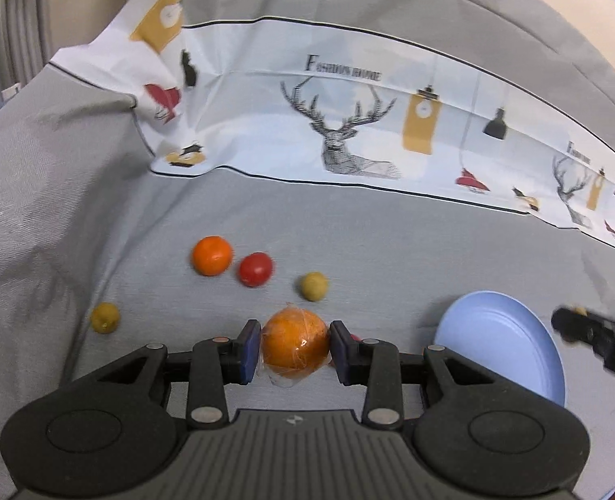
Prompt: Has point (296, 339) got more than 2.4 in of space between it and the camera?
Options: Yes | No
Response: Yes

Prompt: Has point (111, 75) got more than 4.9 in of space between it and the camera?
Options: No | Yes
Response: Yes

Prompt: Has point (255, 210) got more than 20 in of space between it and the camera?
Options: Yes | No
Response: No

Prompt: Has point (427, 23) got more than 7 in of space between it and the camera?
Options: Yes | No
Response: Yes

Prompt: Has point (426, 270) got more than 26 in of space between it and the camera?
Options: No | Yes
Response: No

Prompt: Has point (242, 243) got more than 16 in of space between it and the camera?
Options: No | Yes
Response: No

